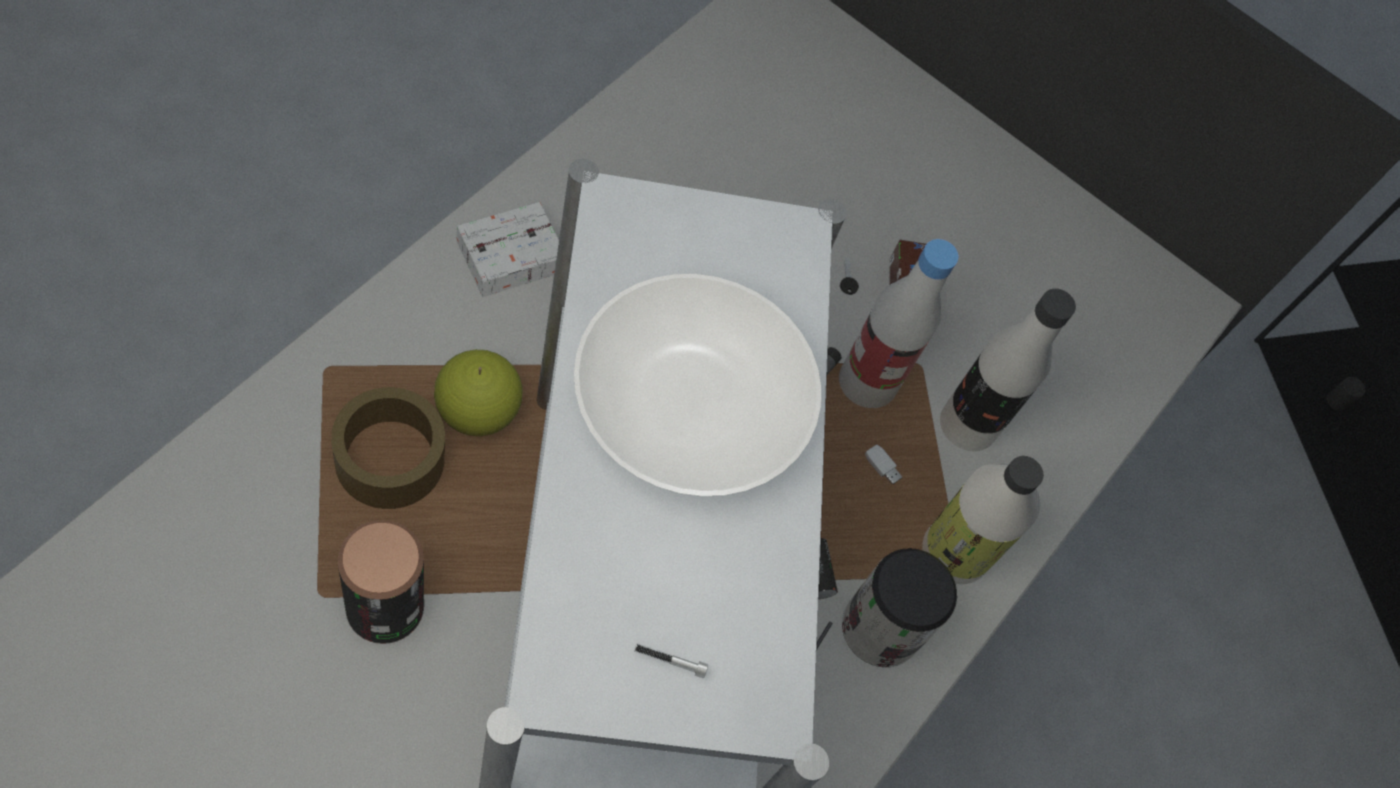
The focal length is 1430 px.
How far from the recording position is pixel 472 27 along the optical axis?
7.851 ft

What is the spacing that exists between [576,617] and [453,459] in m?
0.459

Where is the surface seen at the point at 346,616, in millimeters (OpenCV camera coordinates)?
(-299, 188, 1207)

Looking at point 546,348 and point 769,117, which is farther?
point 769,117

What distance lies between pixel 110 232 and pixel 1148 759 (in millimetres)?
1674

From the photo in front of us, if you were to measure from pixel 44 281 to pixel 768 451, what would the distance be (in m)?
1.504

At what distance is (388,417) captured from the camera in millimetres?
1300

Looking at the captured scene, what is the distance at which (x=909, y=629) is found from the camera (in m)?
1.183

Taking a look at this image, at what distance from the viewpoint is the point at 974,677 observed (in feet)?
6.582

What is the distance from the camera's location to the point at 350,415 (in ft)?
4.107

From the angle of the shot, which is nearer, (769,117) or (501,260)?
(501,260)

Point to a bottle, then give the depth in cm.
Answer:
(1005, 375), 127.2 cm

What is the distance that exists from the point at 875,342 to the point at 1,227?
1.420 meters

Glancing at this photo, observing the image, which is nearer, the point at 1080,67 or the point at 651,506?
the point at 651,506

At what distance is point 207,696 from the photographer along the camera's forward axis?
116.9cm

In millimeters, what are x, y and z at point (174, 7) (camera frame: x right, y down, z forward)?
(-850, -625, 2311)

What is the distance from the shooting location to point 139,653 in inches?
46.30

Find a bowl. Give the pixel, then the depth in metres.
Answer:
[697, 384], 0.958 metres

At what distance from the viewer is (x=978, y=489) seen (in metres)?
1.219
